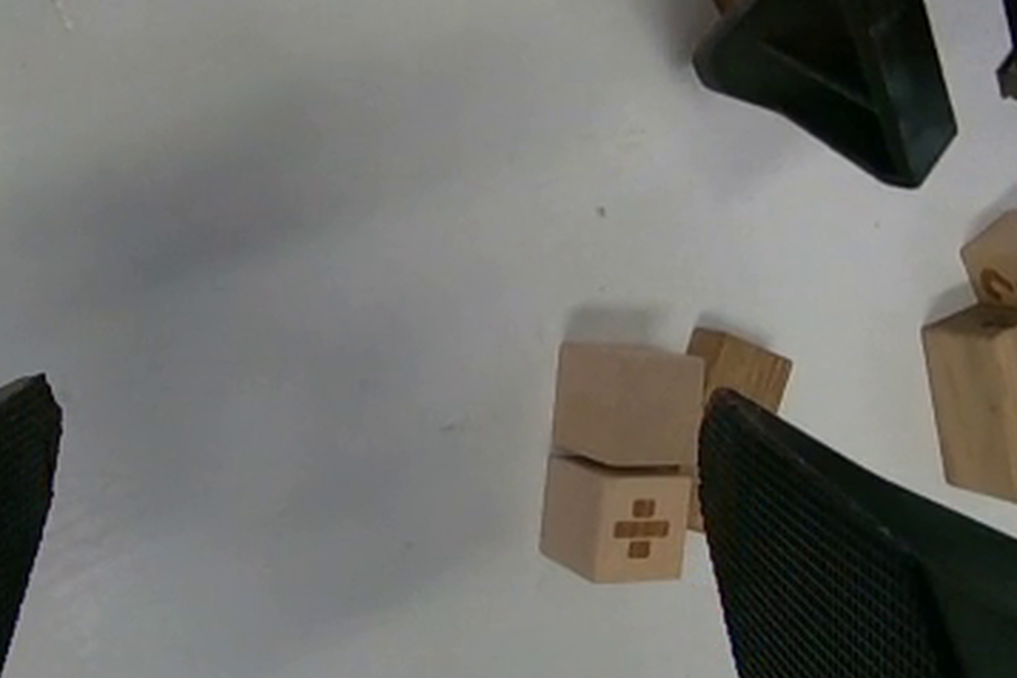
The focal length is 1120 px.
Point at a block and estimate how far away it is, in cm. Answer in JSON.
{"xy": [992, 357], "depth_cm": 36.4}
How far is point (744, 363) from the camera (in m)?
0.34
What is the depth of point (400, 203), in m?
0.30
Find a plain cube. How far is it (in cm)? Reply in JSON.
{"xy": [739, 366], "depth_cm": 33.8}
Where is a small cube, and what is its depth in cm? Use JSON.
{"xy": [611, 528], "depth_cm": 30.5}
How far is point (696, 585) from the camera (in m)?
0.35
